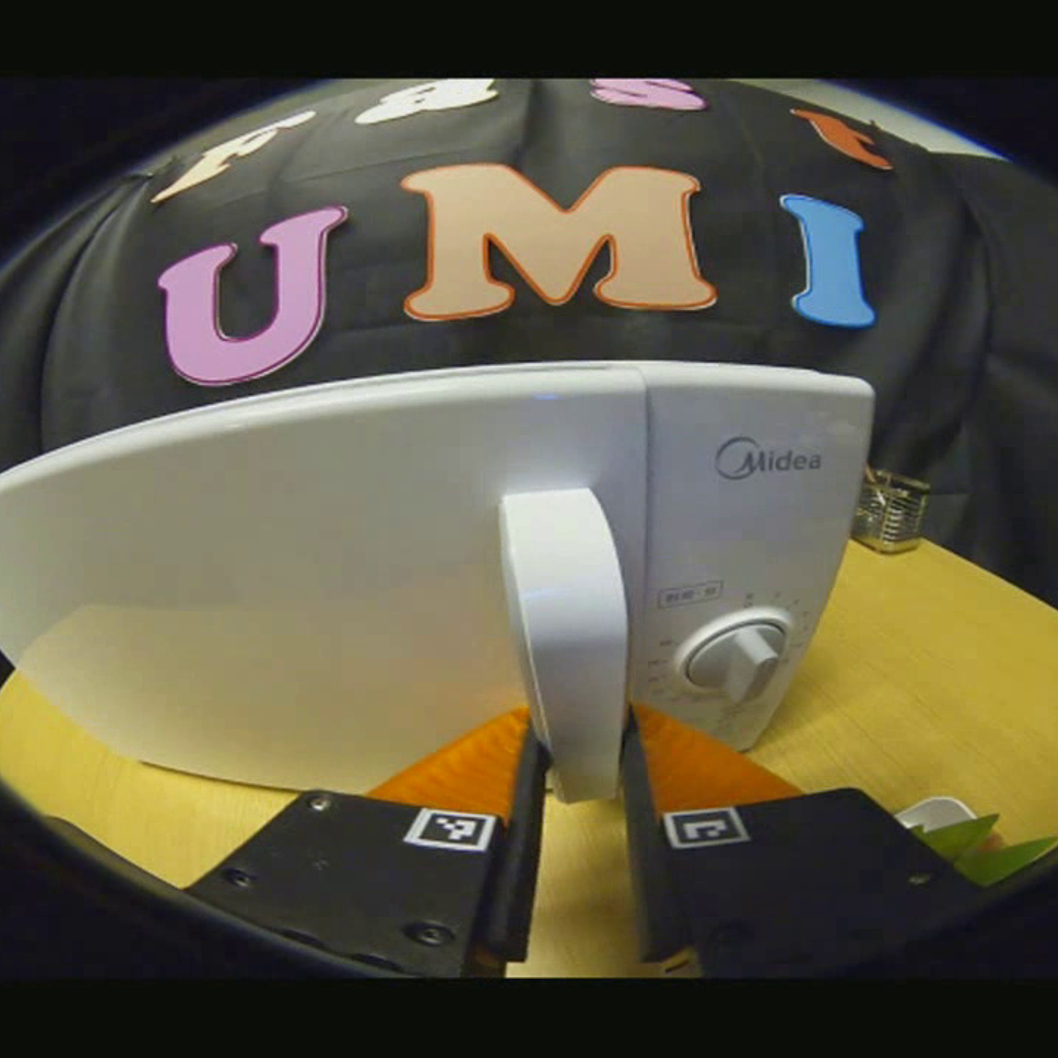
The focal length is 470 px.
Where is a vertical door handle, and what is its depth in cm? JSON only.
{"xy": [560, 632], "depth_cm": 9.2}
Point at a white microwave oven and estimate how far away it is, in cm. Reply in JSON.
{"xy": [343, 588], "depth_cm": 11.6}
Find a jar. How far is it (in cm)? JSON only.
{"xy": [891, 507], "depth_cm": 44.7}
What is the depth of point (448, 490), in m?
0.11
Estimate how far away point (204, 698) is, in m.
0.13
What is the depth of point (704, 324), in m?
0.50
